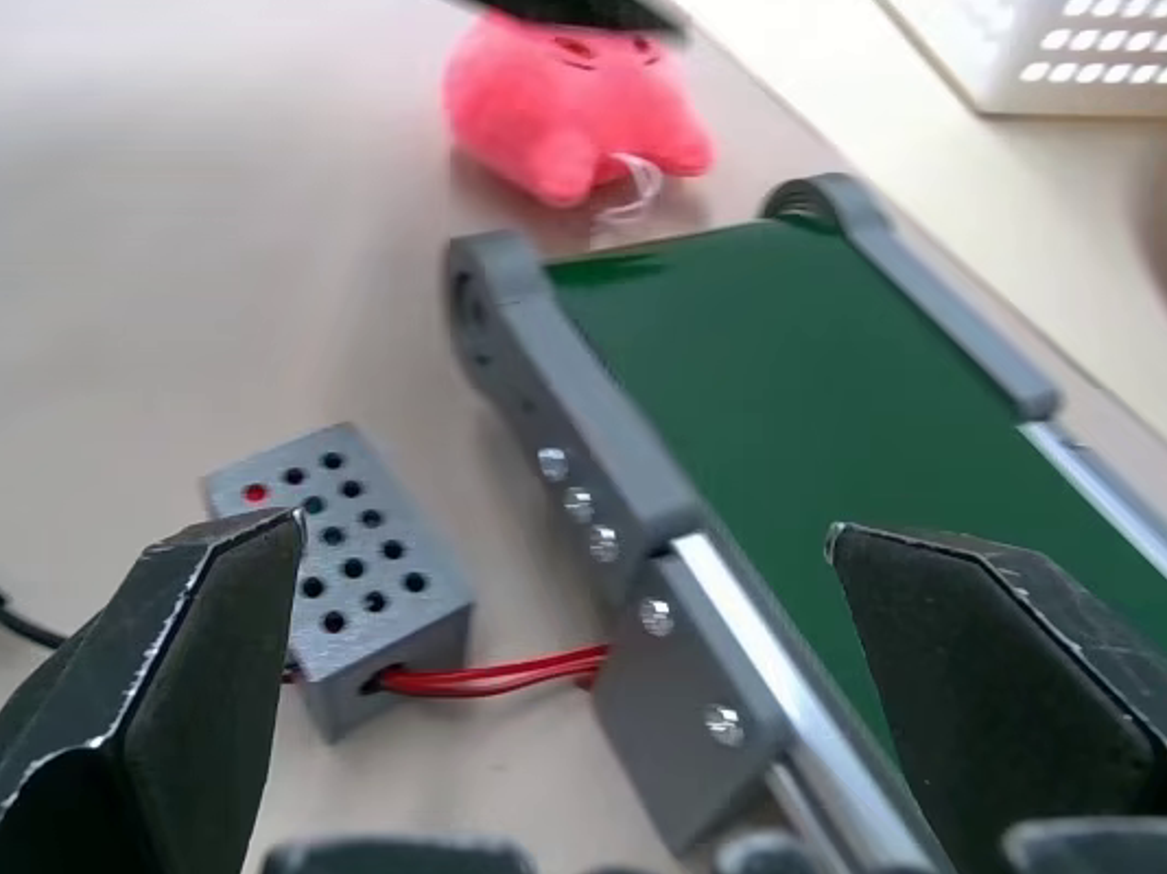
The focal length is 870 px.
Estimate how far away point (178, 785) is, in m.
0.06
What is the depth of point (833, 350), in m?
0.21
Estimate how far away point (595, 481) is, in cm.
17.7
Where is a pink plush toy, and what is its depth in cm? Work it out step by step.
Location: (547, 101)
Edges: (444, 97), (706, 136)
Size in pixels = √((706 − 444)² + (136 − 97)²) = 265 px
True size ≈ 9.7 cm
Distance = focal length × true size ÷ size in pixels = 870 × 9.7 ÷ 265 = 31.8 cm
